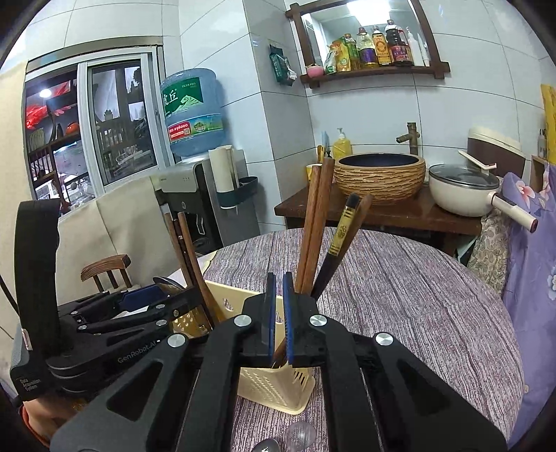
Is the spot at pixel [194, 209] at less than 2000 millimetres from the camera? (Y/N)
Y
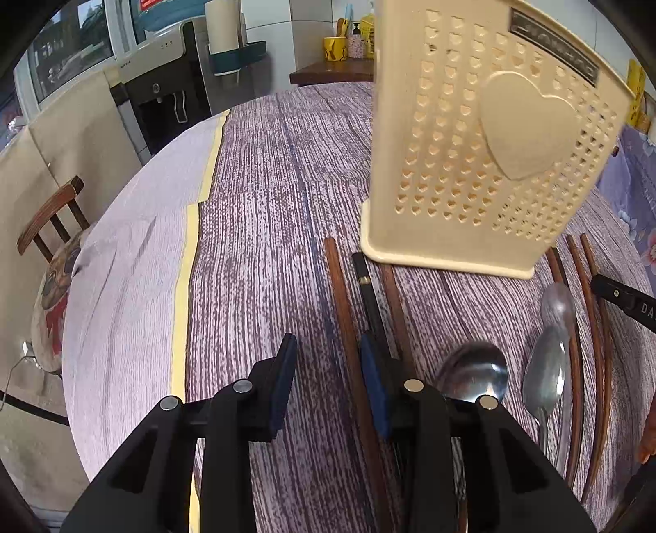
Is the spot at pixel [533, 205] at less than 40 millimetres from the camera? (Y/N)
N
